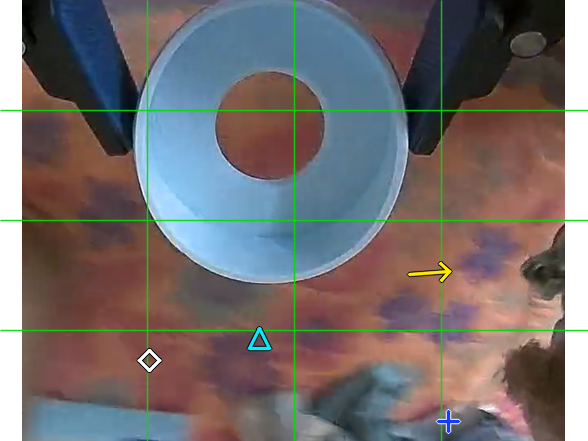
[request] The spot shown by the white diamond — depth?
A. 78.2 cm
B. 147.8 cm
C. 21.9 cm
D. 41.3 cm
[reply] C. 21.9 cm
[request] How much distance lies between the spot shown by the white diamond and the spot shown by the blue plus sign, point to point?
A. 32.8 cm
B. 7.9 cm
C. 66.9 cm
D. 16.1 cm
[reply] D. 16.1 cm
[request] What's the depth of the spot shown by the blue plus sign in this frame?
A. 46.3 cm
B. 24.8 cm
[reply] B. 24.8 cm
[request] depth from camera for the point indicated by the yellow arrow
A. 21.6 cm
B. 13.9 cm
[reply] A. 21.6 cm
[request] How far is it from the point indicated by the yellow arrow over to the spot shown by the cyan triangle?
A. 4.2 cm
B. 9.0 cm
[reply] B. 9.0 cm
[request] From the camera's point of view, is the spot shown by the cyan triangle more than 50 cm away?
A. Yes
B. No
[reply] B. No
